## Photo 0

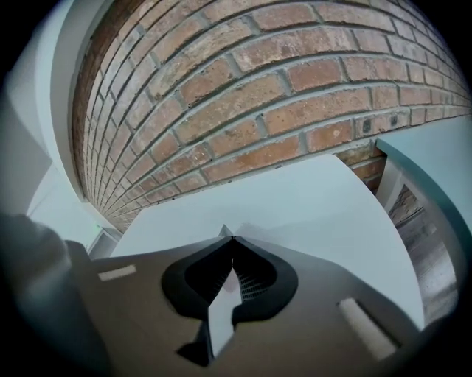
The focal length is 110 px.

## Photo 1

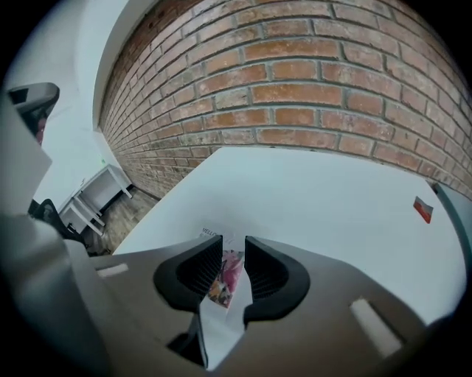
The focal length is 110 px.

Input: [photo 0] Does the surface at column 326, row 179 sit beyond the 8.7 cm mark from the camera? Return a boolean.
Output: True
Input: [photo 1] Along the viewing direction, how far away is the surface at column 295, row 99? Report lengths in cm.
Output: Around 21.1 cm.
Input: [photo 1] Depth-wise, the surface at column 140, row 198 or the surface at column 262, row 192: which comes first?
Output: the surface at column 262, row 192
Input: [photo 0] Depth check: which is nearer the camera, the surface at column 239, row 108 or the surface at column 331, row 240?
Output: Pretty sure it's the surface at column 331, row 240.
